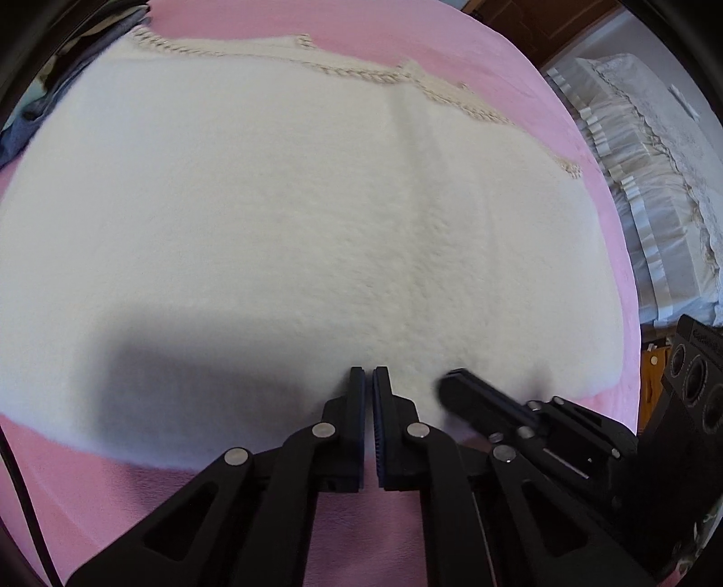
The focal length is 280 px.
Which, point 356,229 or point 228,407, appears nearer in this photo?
point 228,407

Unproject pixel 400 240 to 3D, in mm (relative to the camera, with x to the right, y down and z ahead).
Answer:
(20, -33, 137)

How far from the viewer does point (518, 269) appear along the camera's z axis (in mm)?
161

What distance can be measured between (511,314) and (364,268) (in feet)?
0.310

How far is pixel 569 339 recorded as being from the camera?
0.170m

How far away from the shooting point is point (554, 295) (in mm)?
172

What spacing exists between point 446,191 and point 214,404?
16.8 centimetres

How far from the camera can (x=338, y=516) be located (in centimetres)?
9.7

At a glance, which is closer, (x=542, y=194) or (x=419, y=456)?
(x=419, y=456)

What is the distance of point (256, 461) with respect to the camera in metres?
0.068

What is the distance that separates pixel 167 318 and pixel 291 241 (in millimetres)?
65

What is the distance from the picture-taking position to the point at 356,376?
4.50 inches

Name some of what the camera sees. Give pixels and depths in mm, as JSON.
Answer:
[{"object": "fluffy garment", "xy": [280, 216], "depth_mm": 119}]

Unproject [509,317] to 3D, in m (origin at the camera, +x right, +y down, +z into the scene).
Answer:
(0.089, 0.007, 0.149)

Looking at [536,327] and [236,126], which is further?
[536,327]

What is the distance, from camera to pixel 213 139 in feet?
0.370

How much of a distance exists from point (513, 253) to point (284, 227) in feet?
0.469

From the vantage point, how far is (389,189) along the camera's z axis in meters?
0.140
